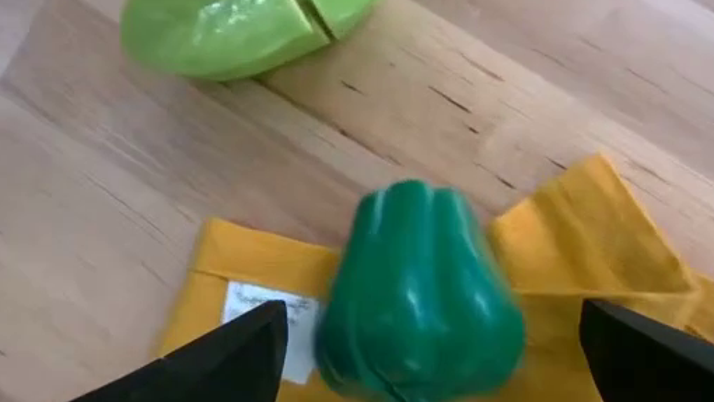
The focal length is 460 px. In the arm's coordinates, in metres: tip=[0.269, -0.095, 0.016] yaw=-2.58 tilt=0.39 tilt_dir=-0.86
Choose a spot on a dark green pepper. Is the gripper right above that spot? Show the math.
Dark green pepper: pixel (419, 306)
Where the gripper would land: (440, 317)
Gap right in the image ≈ -0.005 m
Gap up in the image ≈ 0.005 m
Image right, in the arm's axes = (cos(yaw), sin(yaw)) = (cos(-2.58), sin(-2.58)) = (-0.846, -0.533)
Image up, in the arm's axes = (-sin(yaw), cos(yaw)) = (0.533, -0.846)
Move = gap right · image right + gap up · image up = -0.005 · (-0.846, -0.533) + 0.005 · (0.533, -0.846) = (0.007, -0.002) m
Goal = tip + move = (0.269, -0.095) + (0.007, -0.002) = (0.276, -0.097) m
Distance to move = √(0.007² + (-0.002)²) = 0.007 m
Lined up (within 0.02 m)? 0.007 < 0.02, so yes
